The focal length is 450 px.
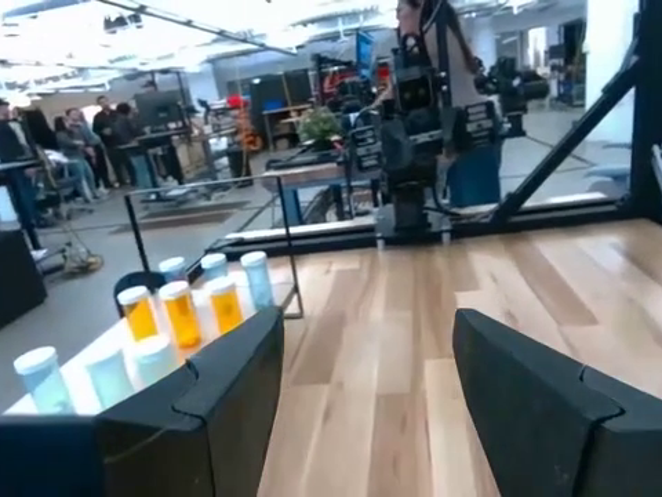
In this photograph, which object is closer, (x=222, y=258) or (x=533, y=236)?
(x=222, y=258)

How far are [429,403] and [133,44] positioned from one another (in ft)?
16.777

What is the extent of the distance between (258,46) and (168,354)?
4675mm

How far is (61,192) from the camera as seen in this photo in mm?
4625

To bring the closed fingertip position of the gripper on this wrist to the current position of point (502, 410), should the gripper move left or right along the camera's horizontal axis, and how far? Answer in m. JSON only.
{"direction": "right", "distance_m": 0.020}

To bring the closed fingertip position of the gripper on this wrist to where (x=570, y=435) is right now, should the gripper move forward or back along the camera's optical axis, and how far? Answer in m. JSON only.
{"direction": "back", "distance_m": 0.046}

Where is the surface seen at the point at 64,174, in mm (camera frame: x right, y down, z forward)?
(-2768, -765, 4642)

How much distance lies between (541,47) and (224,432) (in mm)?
4818

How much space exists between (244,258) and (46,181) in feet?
16.330

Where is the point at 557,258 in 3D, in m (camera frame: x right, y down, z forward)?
(0.305, 0.014, 0.594)

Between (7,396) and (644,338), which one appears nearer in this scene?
(644,338)

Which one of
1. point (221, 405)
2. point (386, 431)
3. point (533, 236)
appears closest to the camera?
point (221, 405)

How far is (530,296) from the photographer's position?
51.1 centimetres

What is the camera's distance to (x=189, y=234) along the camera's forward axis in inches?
158.50

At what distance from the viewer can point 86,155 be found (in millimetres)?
4711

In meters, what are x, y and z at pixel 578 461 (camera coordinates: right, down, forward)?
(0.035, 0.030, 0.062)

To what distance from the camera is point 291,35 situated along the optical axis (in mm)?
4479

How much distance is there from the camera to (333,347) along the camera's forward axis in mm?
476

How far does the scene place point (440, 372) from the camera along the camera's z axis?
0.406m

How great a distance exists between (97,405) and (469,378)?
1.163 ft

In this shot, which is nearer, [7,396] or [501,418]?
[501,418]

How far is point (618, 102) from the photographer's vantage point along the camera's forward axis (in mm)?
645

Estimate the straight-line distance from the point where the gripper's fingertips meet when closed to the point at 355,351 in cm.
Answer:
36.4

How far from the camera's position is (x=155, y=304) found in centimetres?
56.4

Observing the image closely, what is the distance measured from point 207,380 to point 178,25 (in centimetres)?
512.6

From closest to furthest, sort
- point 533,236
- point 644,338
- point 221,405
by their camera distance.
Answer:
point 221,405, point 644,338, point 533,236

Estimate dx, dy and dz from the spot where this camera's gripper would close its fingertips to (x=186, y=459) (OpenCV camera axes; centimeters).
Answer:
(-2.8, 0.4, -5.9)
